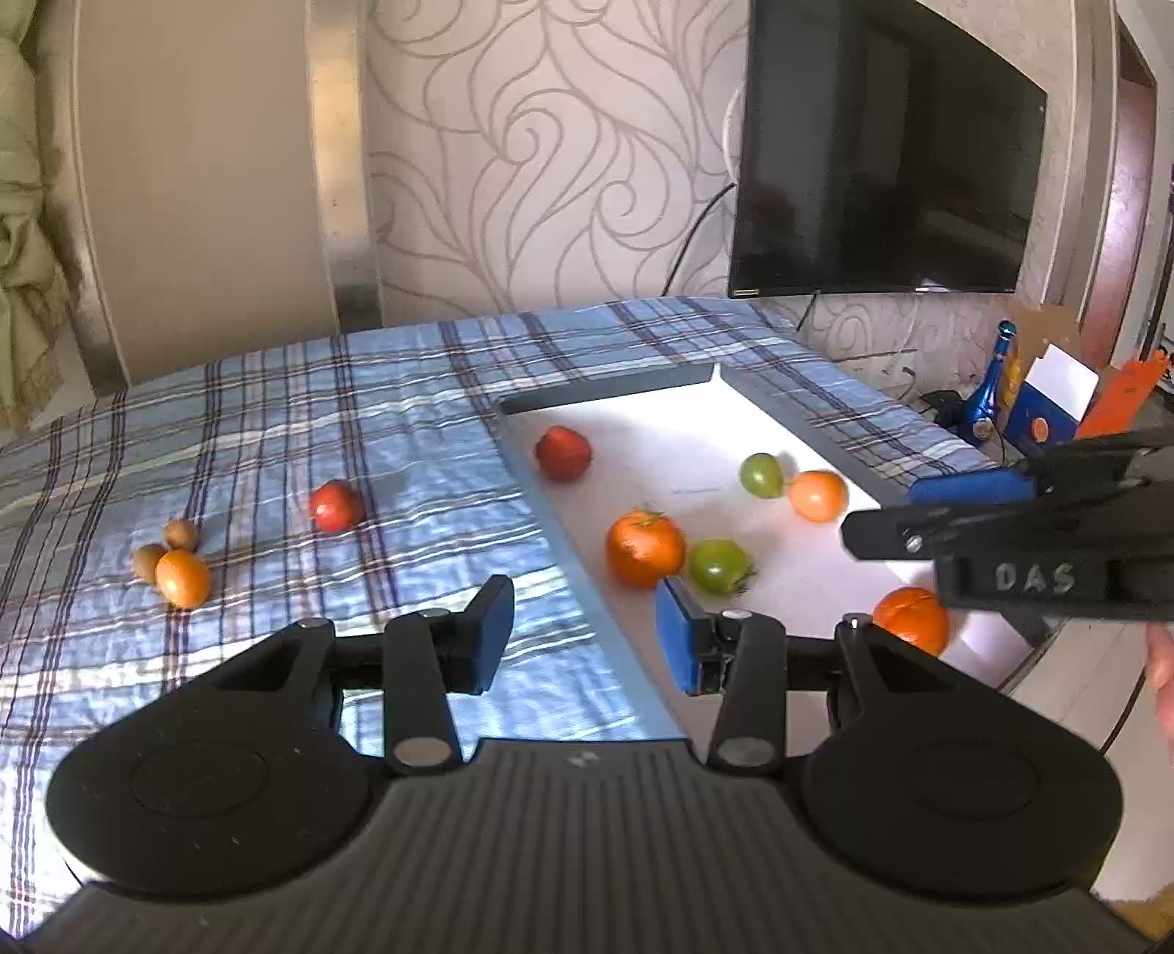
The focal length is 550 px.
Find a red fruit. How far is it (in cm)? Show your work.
Position in the image: (564, 452)
Edge pixels: (543, 434), (582, 474)
Apparent size = √((582 − 543)² + (474 − 434)²) = 56 px
True size ≈ 3.4 cm
Depth = focal length × true size ÷ apparent size = 550 × 3.4 ÷ 56 = 33.4 cm
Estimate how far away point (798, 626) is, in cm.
24.1
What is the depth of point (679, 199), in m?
0.694
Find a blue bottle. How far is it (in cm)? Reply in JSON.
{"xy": [980, 412], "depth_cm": 103.6}
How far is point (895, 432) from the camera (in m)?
0.403
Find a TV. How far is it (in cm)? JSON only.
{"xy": [894, 140], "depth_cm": 65.7}
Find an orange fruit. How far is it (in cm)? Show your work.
Position in the image: (646, 544)
Edge pixels: (610, 568), (676, 527)
Apparent size = √((676 − 610)² + (568 − 527)²) = 78 px
True size ≈ 3.7 cm
Depth = focal length × true size ÷ apparent size = 550 × 3.7 ÷ 78 = 26.1 cm
